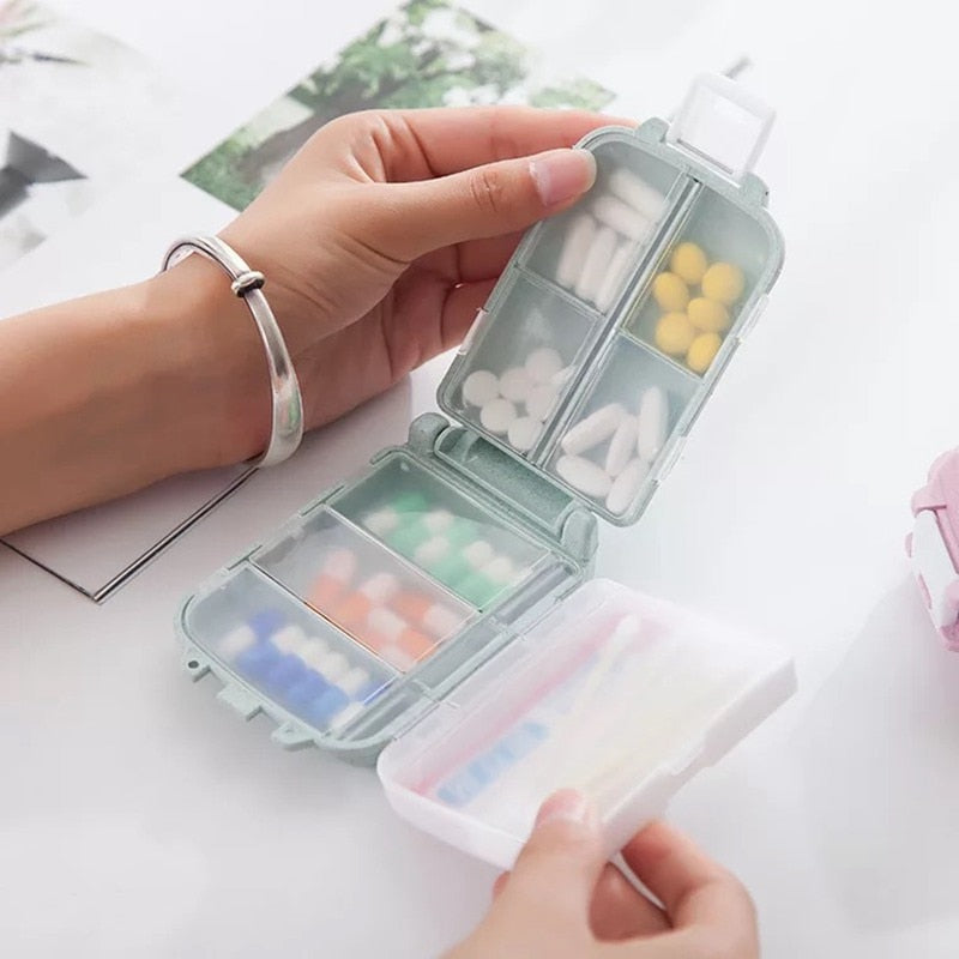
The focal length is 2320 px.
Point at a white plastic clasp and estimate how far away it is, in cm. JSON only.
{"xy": [722, 125], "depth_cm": 54.9}
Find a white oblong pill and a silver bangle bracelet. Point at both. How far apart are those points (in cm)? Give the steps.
White oblong pill: pixel (652, 423), depth ≈ 55.4 cm
Silver bangle bracelet: pixel (269, 338), depth ≈ 55.7 cm
Offset in the image plane ≈ 9.4 cm
Depth offset = 55.7 - 55.4 = 0.3 cm
Straight-line distance = √(offset in the image plane² + depth offset²) = √(9.4² + 0.3²) = 9.4 cm
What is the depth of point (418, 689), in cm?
53.0
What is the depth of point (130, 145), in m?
0.650
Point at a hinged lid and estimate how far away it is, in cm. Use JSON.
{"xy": [625, 308], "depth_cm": 55.9}
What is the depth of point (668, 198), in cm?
55.2
